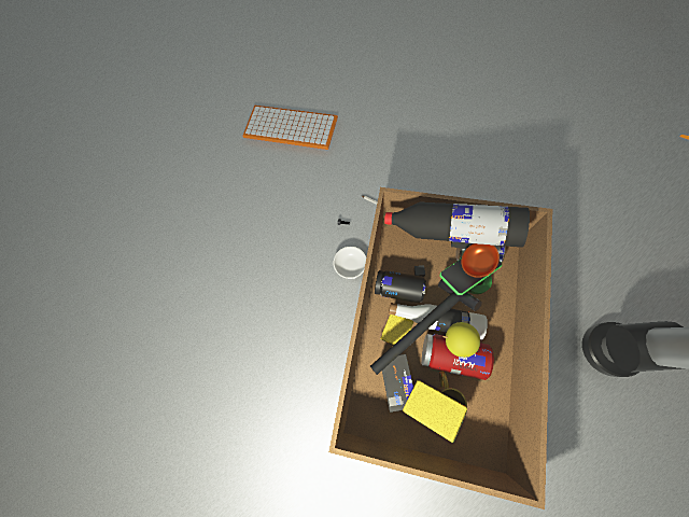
Q1. Between the bowl @ (480, 260) and the keyboard @ (291, 127), what's the distance?
A1. approx. 29.1 inches

Q2. Range to the keyboard @ (291, 127)?
A2. approx. 43.7 inches

Q3. Let me know the depth of the bowl @ (480, 260).
A3. approx. 31.5 inches

Q4. How far is the jar @ (454, 363) from me, looking through this camera?
A4. approx. 30.2 inches

Q5. Quick one: the spot at pixel (522, 399) or the spot at pixel (521, 274), which is farther out from the camera?
A5. the spot at pixel (521, 274)

Q6. camera to the bottle @ (464, 223) distance pls
A6. approx. 28.8 inches

Q7. Is the spot at pixel (387, 259) less than 30 inches from the camera?
A7. nope

Q8. Estimate the camera's range to the spot at pixel (387, 449).
A8. approx. 29.1 inches

